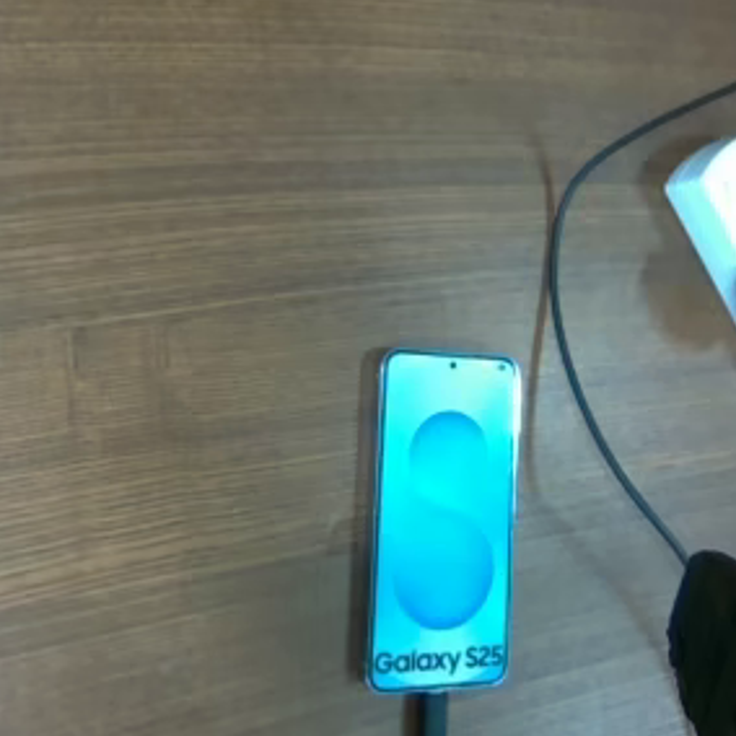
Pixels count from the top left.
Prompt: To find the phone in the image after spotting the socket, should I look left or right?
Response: Left.

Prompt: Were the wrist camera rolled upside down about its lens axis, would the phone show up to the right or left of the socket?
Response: Right.

